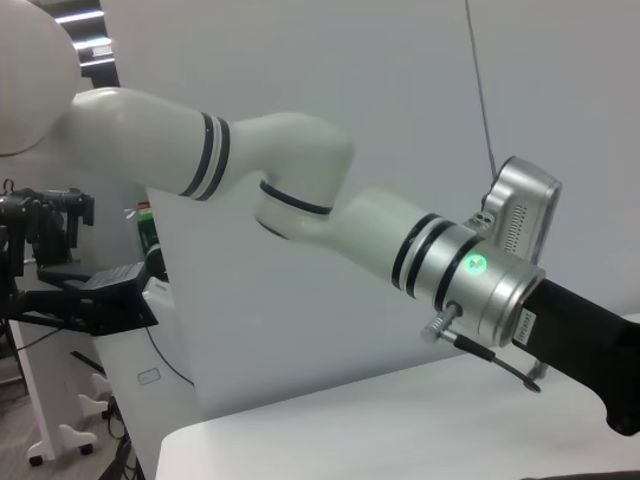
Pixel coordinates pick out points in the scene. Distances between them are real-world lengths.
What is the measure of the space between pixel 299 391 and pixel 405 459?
24.8cm

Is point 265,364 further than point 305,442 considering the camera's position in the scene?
Yes

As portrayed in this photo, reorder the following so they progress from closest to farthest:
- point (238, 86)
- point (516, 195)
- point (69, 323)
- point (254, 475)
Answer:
point (516, 195), point (254, 475), point (238, 86), point (69, 323)

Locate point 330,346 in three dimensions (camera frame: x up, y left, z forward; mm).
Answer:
(-125, -12, 831)

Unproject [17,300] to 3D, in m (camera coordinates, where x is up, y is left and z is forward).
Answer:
(-0.122, 0.603, 1.464)

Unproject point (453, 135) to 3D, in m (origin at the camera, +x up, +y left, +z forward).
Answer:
(0.120, -0.154, 0.821)

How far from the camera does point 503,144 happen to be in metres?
0.831

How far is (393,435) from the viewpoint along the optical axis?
65.4 cm

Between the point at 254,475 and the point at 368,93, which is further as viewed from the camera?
the point at 368,93

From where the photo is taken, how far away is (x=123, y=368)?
1.661m

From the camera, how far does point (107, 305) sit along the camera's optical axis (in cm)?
164.1

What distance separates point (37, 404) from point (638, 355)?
286.0cm

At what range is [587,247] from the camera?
863mm

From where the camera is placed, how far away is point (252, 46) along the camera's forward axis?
2.556ft

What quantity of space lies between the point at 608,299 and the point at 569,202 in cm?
13.3

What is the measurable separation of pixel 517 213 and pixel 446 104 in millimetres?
332

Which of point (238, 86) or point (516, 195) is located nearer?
point (516, 195)

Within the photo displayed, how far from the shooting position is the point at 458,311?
0.484m

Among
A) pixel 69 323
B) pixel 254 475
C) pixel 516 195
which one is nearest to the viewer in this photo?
pixel 516 195

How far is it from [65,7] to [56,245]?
14.393 ft

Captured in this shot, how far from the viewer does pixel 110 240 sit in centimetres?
466.9

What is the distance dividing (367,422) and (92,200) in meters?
1.558

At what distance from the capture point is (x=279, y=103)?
0.790 meters
